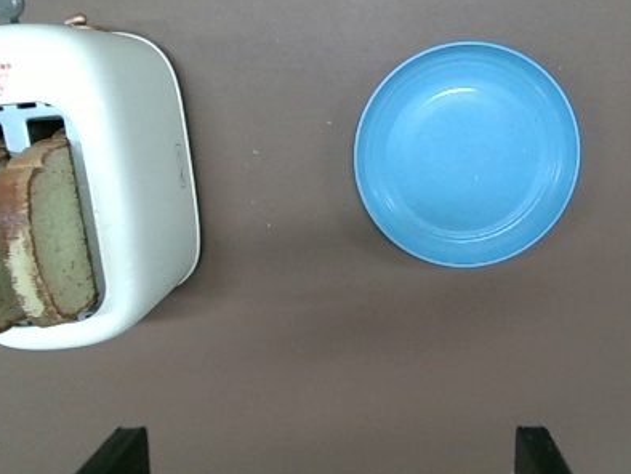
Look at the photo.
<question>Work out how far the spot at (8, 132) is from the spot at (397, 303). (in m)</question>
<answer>0.355 m</answer>
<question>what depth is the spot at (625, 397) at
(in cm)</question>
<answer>59.9 cm</answer>
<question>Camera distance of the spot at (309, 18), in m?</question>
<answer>0.538 m</answer>
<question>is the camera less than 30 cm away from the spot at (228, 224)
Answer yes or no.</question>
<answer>no</answer>
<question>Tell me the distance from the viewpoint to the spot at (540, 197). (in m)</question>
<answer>0.550 m</answer>
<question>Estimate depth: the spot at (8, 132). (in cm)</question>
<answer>42.5 cm</answer>
